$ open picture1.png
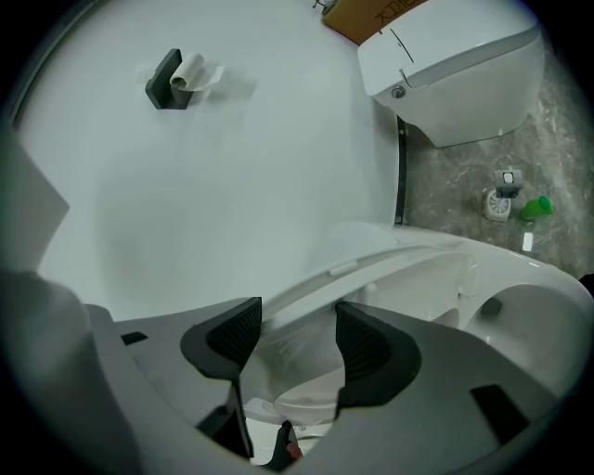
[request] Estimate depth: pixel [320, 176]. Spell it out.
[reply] forty-three centimetres
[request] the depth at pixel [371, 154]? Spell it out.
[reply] fifty-one centimetres
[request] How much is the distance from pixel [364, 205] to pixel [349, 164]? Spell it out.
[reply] seventeen centimetres
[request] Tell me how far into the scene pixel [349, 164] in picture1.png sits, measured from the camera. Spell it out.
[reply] forty-seven centimetres
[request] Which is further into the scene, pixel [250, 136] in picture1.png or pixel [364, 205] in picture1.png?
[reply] pixel [364, 205] in picture1.png
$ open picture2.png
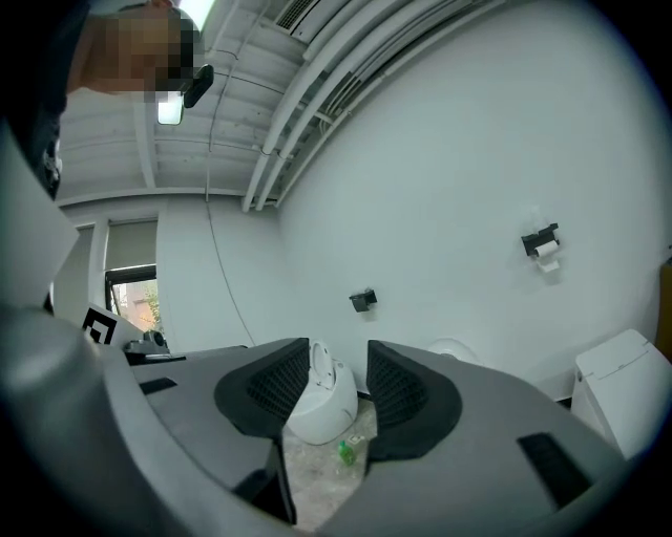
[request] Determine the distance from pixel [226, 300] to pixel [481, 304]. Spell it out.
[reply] two hundred ten centimetres
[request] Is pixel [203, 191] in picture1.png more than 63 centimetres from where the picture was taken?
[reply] no
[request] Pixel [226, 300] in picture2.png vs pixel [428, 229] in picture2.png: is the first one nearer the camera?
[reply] no
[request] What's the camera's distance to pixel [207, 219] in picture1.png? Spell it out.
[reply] thirty-three centimetres
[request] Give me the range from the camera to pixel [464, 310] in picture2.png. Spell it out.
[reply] seventy-one centimetres
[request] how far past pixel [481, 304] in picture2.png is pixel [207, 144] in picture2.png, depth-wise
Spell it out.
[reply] forty-seven centimetres
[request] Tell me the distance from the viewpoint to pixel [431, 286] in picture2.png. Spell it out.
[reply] eighty-four centimetres
